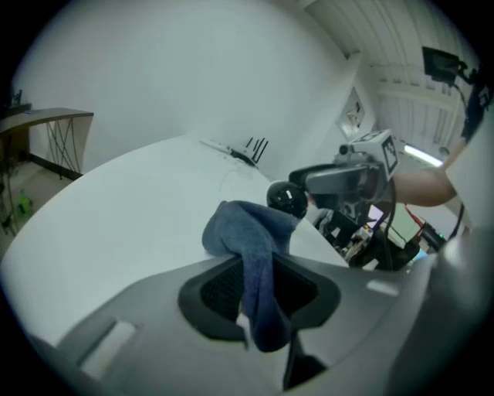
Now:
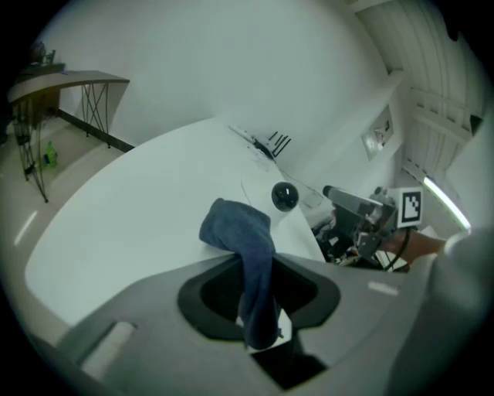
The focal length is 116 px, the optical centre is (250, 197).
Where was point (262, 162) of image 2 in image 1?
[242, 170]
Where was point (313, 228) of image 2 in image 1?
[315, 226]
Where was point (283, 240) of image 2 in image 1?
hidden
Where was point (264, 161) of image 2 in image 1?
[245, 169]
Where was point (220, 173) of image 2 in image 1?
[190, 197]
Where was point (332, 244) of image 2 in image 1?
[335, 235]
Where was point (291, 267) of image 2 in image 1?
on the gripper
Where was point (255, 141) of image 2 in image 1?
[232, 150]
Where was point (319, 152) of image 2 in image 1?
[300, 148]
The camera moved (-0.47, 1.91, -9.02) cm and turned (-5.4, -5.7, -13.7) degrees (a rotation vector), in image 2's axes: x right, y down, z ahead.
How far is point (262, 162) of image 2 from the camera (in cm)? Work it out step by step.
Same point in image 1: (242, 170)
Lens distortion: small
Without the rotation = (242, 170) rotated by (5.4, 5.7, 13.7) degrees = (262, 158)
Disparity in y = 158 - 162 = -4 px, too small to triangulate
Depth by eye ≈ 62.9 cm
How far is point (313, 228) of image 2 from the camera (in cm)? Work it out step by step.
Same point in image 1: (315, 226)
Lens distortion: too large to triangulate
Depth by eye ≈ 166.6 cm
